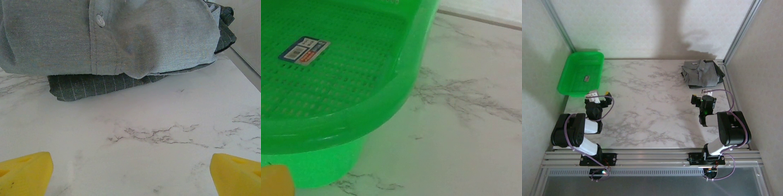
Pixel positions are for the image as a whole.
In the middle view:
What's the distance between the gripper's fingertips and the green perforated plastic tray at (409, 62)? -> 0.086 m.
